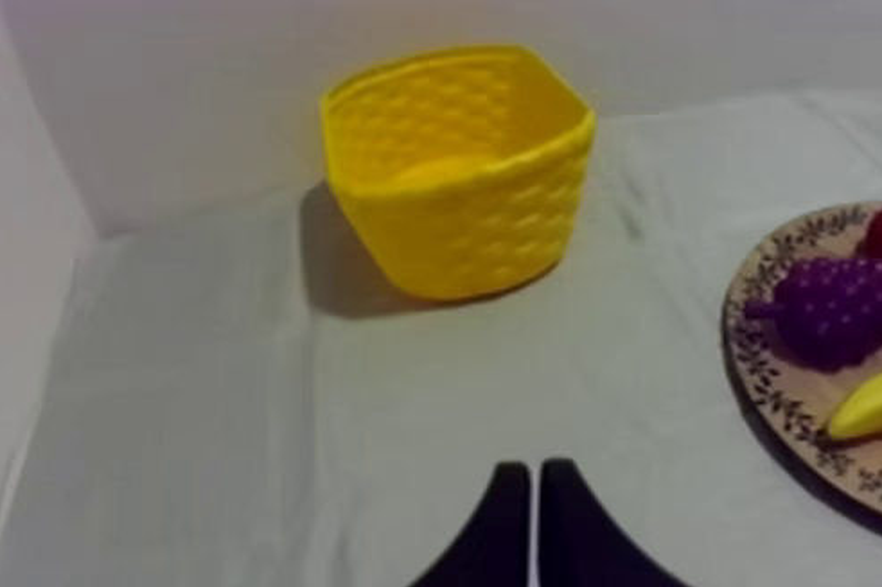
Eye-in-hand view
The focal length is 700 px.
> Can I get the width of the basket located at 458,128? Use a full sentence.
From the image, the width of the basket located at 458,128 is estimated at 17.1 centimetres.
